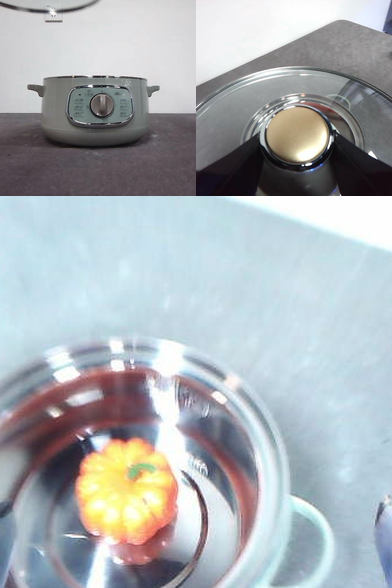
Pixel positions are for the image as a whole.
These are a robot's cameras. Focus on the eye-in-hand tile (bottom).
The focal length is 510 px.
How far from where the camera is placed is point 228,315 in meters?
0.617

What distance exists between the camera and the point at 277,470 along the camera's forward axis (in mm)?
351

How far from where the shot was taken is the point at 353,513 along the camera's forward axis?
0.476m

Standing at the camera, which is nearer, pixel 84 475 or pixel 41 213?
pixel 84 475

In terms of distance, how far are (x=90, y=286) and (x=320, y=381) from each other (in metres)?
0.300

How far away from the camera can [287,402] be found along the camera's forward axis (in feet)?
1.795

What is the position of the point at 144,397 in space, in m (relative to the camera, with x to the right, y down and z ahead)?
(-0.043, 0.005, 0.434)

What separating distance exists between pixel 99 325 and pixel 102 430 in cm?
18.9

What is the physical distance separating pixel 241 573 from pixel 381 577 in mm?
193

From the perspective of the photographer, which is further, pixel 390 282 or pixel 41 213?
pixel 41 213

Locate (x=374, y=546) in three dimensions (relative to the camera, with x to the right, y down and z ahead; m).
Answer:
(0.160, 0.139, 0.458)

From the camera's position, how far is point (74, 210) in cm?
72.2

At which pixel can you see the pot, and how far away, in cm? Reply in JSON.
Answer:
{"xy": [273, 475], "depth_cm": 35.1}

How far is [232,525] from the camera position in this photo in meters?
0.439

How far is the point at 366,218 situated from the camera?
0.683 m

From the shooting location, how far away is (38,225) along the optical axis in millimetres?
705

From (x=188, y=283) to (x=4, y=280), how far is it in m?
0.227

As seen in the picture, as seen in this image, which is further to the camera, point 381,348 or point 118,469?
point 381,348
